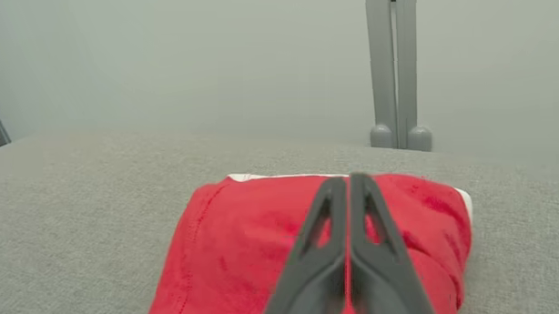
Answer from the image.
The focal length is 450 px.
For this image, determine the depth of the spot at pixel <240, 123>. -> Around 904mm.
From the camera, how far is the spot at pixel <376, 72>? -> It's 726mm away.
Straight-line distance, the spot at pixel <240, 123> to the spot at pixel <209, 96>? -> Looks like 79mm.
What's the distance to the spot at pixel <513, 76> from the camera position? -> About 628mm.
